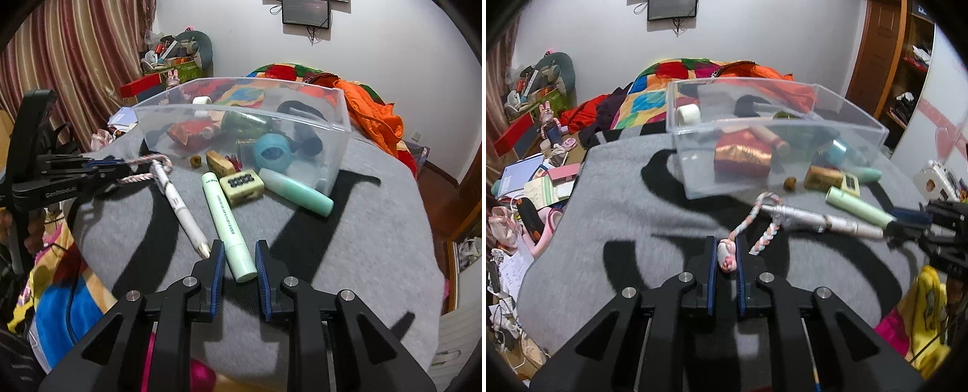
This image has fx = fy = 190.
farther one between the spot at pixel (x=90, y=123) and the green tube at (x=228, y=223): spot at pixel (x=90, y=123)
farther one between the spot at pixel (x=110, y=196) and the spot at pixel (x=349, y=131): spot at pixel (x=110, y=196)
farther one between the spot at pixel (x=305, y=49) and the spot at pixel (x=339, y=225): spot at pixel (x=305, y=49)
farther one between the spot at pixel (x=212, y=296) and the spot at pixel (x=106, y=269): spot at pixel (x=106, y=269)
